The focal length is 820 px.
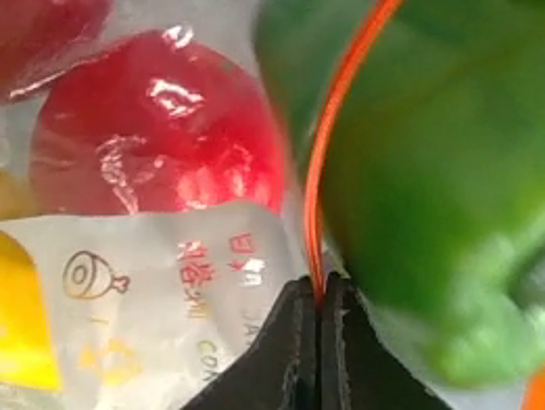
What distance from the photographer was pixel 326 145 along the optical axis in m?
0.147

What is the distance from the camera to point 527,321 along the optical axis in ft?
0.470

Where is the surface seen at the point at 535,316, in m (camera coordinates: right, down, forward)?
(0.047, 0.020, 0.144)

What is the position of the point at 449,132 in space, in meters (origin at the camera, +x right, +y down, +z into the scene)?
(0.030, -0.012, 0.135)

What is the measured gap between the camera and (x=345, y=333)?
0.383 feet

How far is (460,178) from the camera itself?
0.435 ft

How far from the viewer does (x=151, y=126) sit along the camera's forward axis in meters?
0.234

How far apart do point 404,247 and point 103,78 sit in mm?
138

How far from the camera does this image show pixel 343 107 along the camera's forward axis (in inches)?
5.74

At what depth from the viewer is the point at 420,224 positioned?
135 mm

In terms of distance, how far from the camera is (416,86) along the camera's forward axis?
0.457ft

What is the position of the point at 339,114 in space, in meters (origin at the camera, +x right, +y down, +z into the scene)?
(0.012, -0.016, 0.146)

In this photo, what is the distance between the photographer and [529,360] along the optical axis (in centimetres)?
14.9
